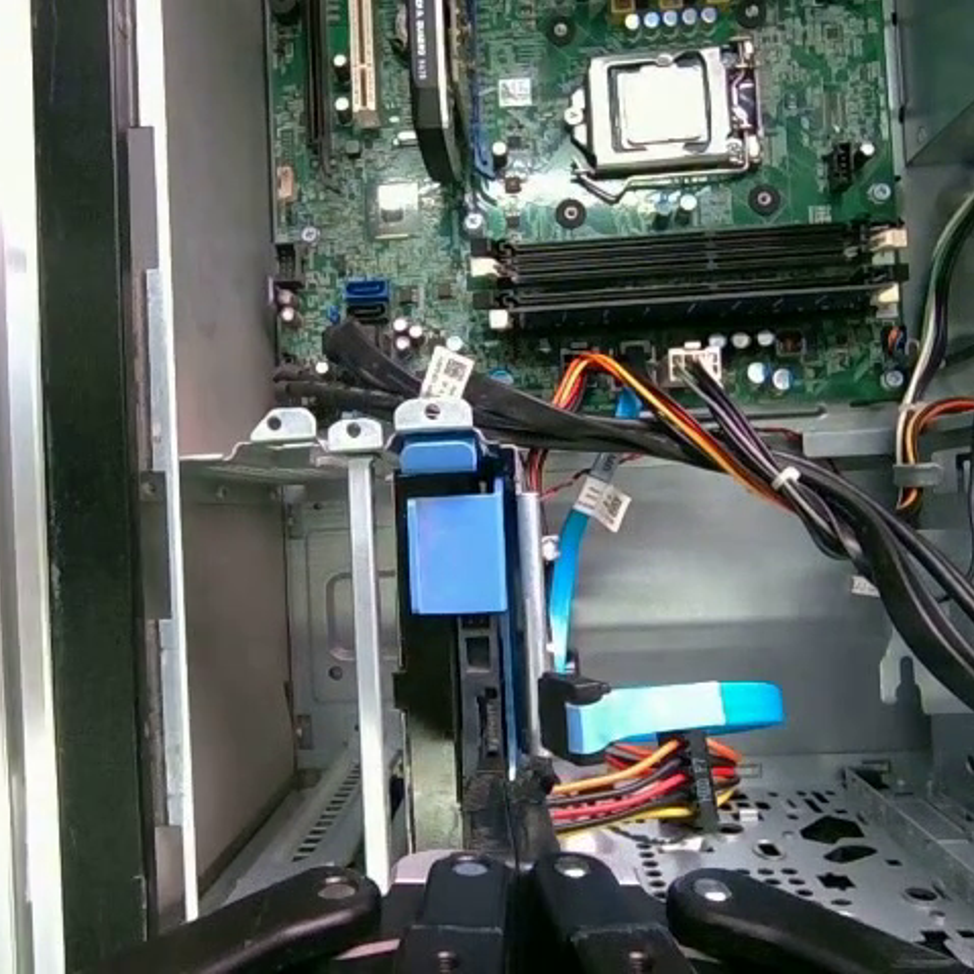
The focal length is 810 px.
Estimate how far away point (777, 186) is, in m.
0.312
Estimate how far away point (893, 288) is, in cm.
28.8
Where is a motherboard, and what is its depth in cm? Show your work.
Pixel: (526, 180)
Edge pixels: (274, 200), (897, 200)
Apparent size = 897 - 274 = 623 px
Real size ≈ 24.5 cm
Distance from the camera = focal length × real size / apparent size = 810 × 24.5 / 623 = 31.9 cm
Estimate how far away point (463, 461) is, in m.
0.176
